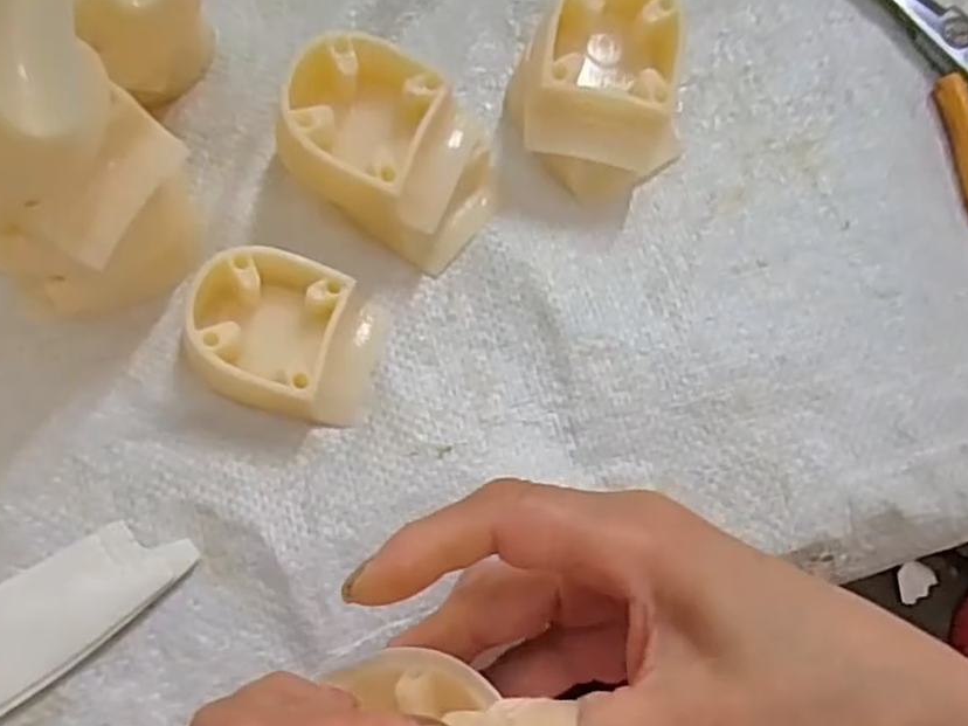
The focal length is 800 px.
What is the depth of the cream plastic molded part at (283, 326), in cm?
26.0
